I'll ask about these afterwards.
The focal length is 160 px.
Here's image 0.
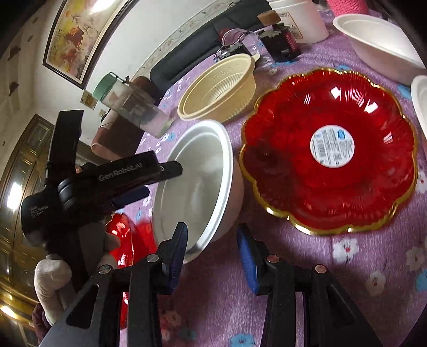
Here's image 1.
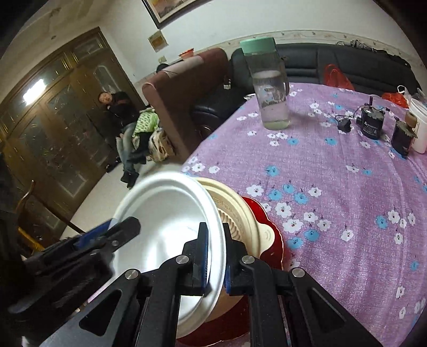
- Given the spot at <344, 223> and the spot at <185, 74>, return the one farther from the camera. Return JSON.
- {"answer": "spot at <185, 74>"}
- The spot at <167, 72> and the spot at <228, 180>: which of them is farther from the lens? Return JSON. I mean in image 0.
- {"answer": "spot at <167, 72>"}
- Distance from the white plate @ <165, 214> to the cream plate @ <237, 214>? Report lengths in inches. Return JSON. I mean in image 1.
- {"answer_in": 2.8}
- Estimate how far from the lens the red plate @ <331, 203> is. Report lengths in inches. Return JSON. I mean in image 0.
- {"answer_in": 3.9}
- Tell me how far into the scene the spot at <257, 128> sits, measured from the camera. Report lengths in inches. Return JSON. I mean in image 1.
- {"answer_in": 14.5}
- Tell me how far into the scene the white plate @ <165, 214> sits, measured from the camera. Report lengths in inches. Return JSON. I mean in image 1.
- {"answer_in": 6.2}
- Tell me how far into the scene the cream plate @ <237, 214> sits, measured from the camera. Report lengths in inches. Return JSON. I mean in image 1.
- {"answer_in": 5.5}
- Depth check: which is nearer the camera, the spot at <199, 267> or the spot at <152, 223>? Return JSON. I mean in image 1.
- {"answer": "spot at <199, 267>"}
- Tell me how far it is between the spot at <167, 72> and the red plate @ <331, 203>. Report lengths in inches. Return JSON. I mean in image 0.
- {"answer_in": 64.0}
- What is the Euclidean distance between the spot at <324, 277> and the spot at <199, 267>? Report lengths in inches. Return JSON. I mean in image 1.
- {"answer_in": 6.6}
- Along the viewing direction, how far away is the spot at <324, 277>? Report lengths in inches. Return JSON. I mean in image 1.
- {"answer_in": 5.4}
